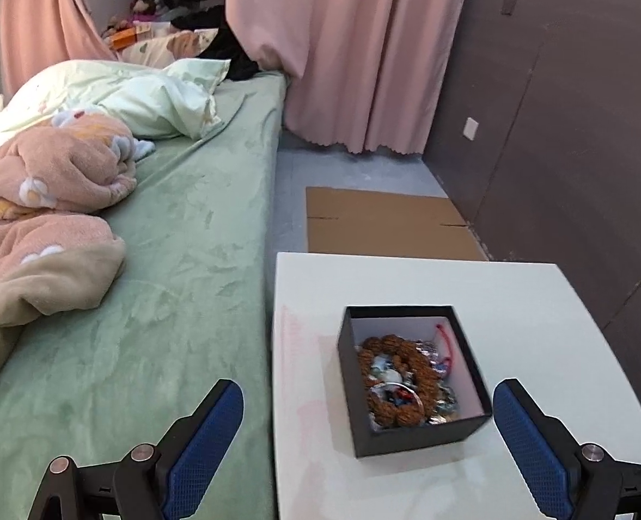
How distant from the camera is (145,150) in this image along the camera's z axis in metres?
0.612

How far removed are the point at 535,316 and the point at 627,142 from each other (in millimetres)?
623

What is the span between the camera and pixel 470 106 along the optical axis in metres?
1.299

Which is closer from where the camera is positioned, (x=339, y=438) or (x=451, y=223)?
(x=339, y=438)

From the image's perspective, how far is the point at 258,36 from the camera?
116.3 centimetres

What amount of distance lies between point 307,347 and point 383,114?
60.85 inches

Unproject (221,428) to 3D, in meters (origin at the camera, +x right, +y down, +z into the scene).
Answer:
(-0.032, 0.050, 0.090)

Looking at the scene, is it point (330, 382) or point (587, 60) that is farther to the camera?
point (587, 60)

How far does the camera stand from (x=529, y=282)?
1.374 feet

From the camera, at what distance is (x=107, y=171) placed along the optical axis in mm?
404

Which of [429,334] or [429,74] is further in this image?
[429,74]

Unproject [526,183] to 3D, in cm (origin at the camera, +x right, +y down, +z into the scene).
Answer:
(68.4, -27.8, 96.0)

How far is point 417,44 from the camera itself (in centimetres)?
133.0

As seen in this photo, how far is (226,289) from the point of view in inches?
14.33

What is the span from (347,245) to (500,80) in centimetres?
91.2

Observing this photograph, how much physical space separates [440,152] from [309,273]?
1.481 m

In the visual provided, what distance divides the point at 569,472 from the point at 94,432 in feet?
1.068

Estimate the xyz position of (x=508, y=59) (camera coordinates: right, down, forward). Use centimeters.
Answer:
(68.9, -81.2, 98.3)

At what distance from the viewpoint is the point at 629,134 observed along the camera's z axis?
1.697 ft

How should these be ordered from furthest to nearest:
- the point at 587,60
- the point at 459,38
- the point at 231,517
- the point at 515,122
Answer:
the point at 459,38 → the point at 515,122 → the point at 587,60 → the point at 231,517

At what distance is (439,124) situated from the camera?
5.251 feet

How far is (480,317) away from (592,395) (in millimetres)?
179

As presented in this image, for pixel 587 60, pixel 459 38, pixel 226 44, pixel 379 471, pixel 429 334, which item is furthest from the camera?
pixel 459 38
